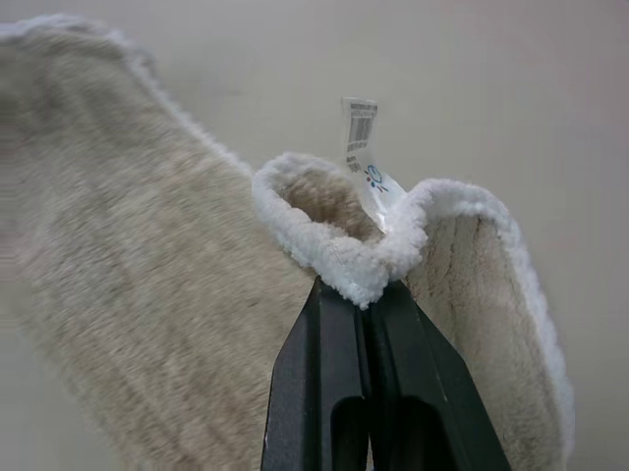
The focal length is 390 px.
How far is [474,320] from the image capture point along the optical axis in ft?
0.353

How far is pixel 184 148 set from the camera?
205 mm

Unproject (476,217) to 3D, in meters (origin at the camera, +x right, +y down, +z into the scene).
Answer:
(0.049, -0.005, 0.113)

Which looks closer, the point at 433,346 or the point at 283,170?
the point at 433,346

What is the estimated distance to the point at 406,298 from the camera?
72 mm

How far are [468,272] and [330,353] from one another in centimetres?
6.4

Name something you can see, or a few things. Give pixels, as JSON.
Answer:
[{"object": "small white label", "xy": [359, 131]}]

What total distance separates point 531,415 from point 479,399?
0.045 m

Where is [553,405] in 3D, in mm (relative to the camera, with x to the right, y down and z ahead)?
(59, 41, 93)

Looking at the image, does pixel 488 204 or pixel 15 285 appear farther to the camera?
pixel 15 285

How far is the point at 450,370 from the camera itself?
0.064m

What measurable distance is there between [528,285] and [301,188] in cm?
6.9

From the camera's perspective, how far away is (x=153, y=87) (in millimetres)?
228

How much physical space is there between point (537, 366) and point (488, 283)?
0.024 meters

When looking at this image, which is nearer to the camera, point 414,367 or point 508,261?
point 414,367

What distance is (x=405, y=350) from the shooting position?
0.065 metres

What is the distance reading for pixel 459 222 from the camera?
11.2 cm

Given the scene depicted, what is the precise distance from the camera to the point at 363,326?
7.1 cm
